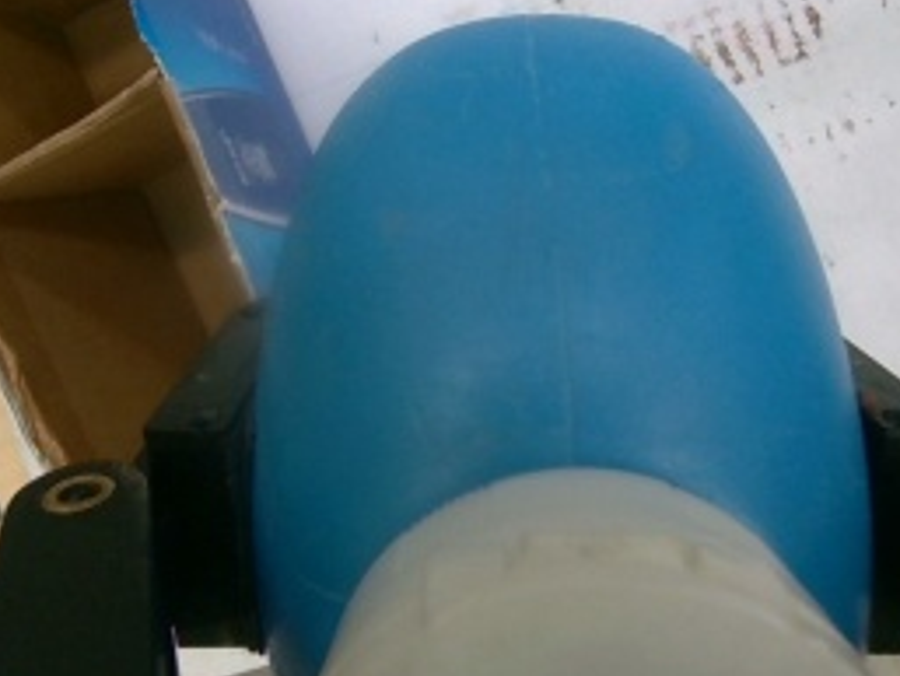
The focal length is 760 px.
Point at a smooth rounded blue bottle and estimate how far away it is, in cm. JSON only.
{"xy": [551, 306], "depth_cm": 7.1}
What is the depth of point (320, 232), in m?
0.082
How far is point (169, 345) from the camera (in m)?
0.369
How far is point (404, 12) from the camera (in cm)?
38.8
